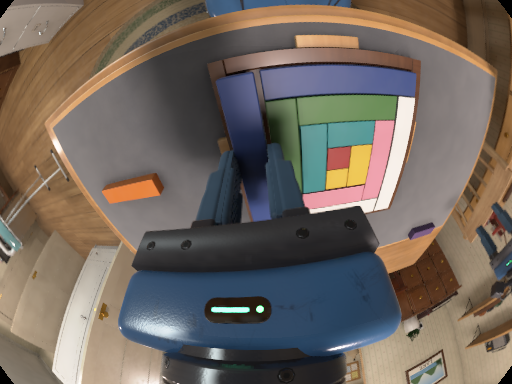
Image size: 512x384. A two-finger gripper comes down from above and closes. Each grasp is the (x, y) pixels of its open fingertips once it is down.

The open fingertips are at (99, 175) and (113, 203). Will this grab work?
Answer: No

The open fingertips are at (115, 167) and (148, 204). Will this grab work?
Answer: Yes

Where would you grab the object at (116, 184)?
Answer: [[123, 173], [139, 200]]

